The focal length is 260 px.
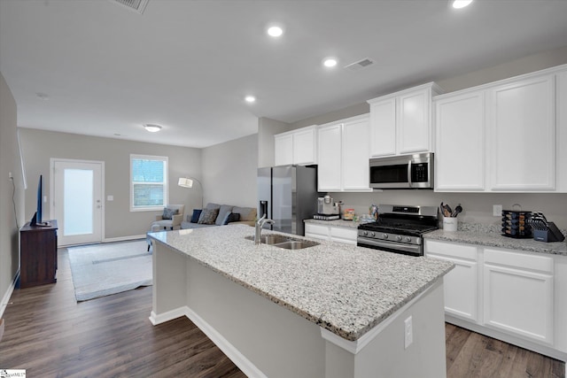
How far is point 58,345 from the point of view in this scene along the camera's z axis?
220cm

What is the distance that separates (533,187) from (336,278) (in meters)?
2.15

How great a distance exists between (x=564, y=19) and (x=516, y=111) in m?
0.68

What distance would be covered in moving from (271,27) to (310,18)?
0.31 meters

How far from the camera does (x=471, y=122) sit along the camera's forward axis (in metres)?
2.56

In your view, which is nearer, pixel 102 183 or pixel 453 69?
pixel 453 69

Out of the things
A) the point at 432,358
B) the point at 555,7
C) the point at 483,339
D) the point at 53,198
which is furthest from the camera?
the point at 53,198

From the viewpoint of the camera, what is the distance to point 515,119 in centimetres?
233

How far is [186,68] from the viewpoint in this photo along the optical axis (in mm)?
2734

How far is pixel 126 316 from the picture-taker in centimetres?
271

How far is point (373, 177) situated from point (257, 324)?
2.25m

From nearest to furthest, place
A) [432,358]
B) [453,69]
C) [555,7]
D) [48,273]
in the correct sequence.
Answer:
[432,358], [555,7], [453,69], [48,273]

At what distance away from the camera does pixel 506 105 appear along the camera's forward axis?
2373mm

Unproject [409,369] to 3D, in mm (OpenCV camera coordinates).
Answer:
(565, 808, 1179)

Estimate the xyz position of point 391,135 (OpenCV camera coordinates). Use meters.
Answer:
(1.26, -0.62, 3.08)

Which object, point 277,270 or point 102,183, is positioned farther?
point 102,183

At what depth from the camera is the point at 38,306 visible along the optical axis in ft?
9.55

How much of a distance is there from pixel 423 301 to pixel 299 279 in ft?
2.07

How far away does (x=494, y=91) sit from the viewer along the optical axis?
7.96ft

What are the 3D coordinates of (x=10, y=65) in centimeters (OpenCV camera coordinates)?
(-276, -124, 266)

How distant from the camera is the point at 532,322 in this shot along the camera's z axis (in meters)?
2.08

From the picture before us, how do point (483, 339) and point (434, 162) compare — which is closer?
point (483, 339)

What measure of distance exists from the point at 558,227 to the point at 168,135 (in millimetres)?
6507
